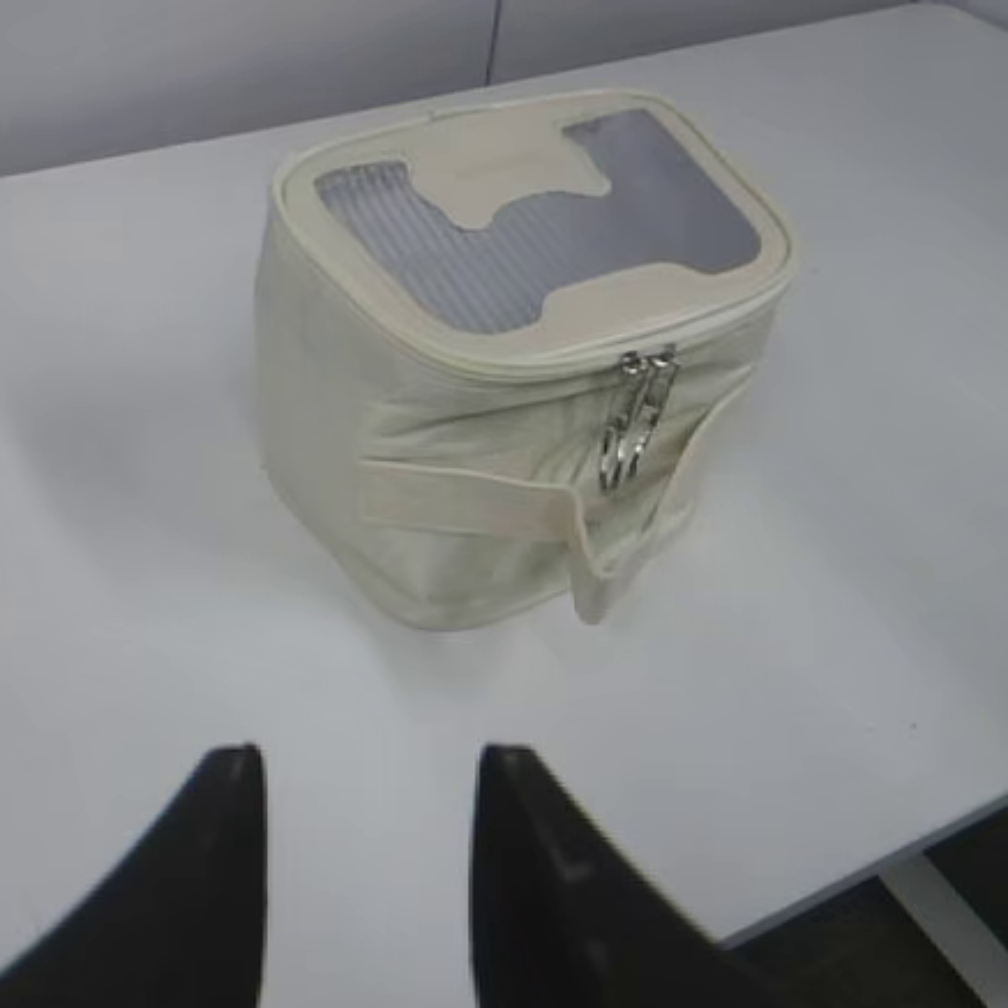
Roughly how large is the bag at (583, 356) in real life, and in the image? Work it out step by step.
Real size ≈ 19.6 cm
Edge pixels: (258, 378), (765, 345)
Size in the image = √((765 - 258)² + (378 - 345)²) = 508 px
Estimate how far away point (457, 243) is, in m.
0.401
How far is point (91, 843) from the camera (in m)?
0.387
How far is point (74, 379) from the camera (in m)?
0.568
